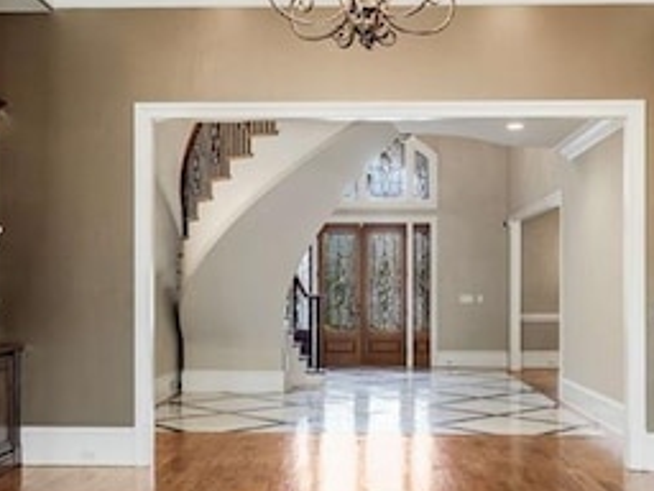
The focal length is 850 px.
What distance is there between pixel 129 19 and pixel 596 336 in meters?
4.90

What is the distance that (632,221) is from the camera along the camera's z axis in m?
5.61

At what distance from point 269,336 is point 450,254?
4.64 metres

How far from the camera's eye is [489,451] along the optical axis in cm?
611

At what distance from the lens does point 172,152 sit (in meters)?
8.96

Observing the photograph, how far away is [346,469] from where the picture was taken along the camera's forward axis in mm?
5515

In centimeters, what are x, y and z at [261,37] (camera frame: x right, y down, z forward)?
(-43, -136, 566)

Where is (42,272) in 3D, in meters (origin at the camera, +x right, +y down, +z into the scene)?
(-1.90, 0.19, 5.70)

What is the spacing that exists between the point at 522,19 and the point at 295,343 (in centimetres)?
626

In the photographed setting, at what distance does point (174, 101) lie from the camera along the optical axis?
5.69m

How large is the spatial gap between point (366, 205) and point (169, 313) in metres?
4.99

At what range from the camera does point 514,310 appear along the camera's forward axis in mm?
13186

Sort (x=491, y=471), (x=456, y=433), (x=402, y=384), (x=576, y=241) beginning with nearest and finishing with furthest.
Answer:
(x=491, y=471)
(x=456, y=433)
(x=576, y=241)
(x=402, y=384)

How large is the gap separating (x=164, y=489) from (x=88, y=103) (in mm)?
2575

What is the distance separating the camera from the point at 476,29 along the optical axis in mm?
5634

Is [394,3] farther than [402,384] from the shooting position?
No

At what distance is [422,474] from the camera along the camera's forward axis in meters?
5.34

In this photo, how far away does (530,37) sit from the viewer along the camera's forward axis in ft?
18.4

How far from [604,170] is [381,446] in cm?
323

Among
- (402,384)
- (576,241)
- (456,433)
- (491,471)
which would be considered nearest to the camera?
(491,471)

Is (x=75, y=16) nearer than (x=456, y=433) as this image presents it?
Yes

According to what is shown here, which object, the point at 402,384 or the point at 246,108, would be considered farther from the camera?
the point at 402,384

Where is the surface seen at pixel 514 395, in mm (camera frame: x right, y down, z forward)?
(2156, 1727, 9633)
